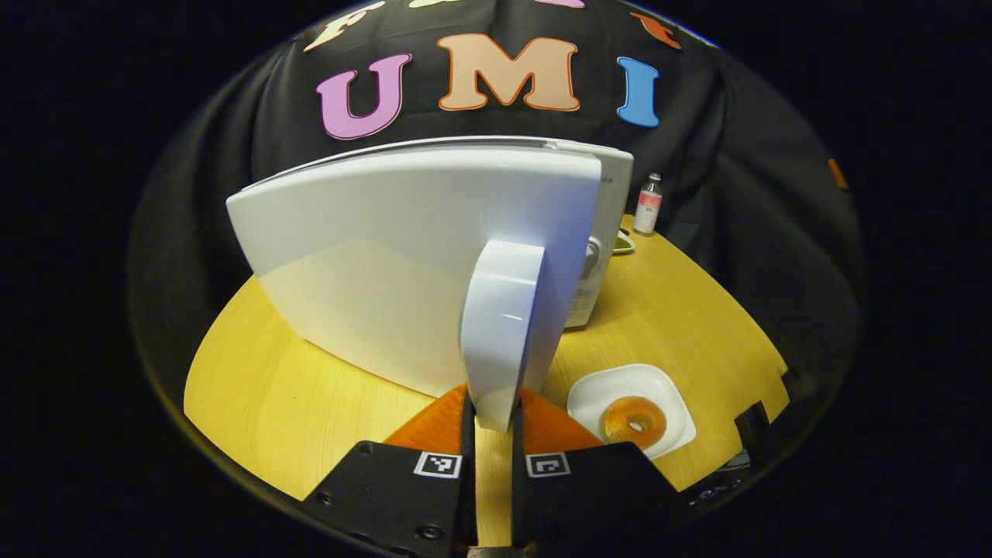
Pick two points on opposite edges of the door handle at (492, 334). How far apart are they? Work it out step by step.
True span ≈ 1.9 cm
Edges: (459, 328), (526, 340)
Span in the image = √((526 − 459)² + (340 − 328)²) = 68 px
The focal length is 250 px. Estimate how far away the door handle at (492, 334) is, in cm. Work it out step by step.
Depth = focal length × true span ÷ span in the image = 250 × 1.9 ÷ 68 = 7.0 cm
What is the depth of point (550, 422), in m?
0.092
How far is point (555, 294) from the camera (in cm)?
9.5
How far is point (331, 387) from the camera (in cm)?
22.4
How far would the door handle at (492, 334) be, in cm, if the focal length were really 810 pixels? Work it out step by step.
Depth = focal length × true span ÷ span in the image = 810 × 1.9 ÷ 68 = 22.6 cm
